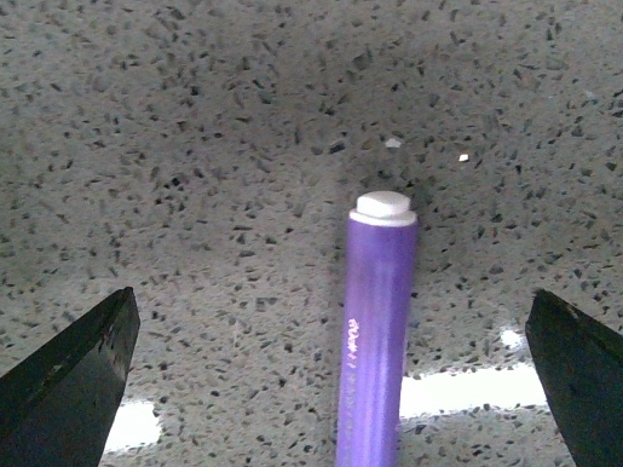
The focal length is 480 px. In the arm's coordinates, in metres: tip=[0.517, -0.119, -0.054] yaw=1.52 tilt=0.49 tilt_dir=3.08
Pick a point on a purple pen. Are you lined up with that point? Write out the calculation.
Purple pen: pixel (382, 222)
Where the gripper would land: (316, 287)
Offset right in the picture ≈ 0.013 m
Offset up in the picture ≈ 0.018 m
Picture right, in the arm's axes = (cos(yaw), sin(yaw)) = (cos(1.52), sin(1.52)) = (0.051, 0.999)
Picture up, in the arm's axes = (-sin(yaw), cos(yaw)) = (-0.999, 0.051)
Move = offset right × picture right + offset up × picture up = 0.013 × (0.051, 0.999) + 0.018 × (-0.999, 0.051) = (-0.017, 0.014) m
New position = tip + move = (0.517, -0.119) + (-0.017, 0.014) = (0.500, -0.105) m
Length of the move = √((-0.017)² + 0.014²) = 0.022 m
Lined up (within 0.02 m)? 0.022 ≥ 0.02, so no
